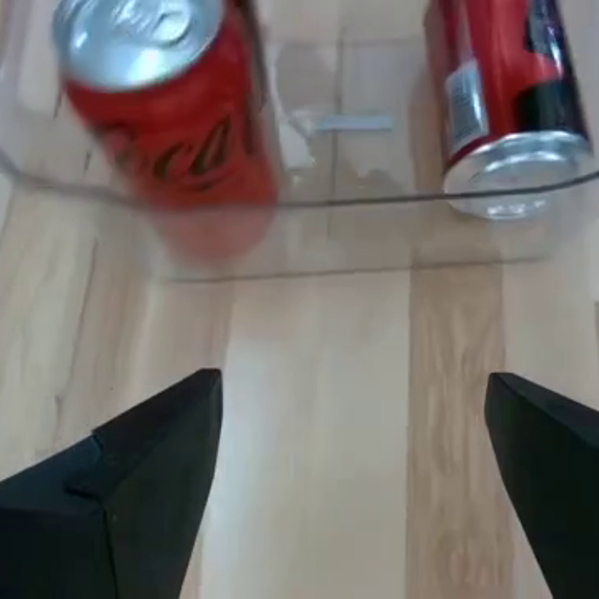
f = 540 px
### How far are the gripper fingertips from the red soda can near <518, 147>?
~157 millimeters.

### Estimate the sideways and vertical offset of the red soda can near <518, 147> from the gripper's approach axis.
76 millimeters to the right / 41 millimeters up.

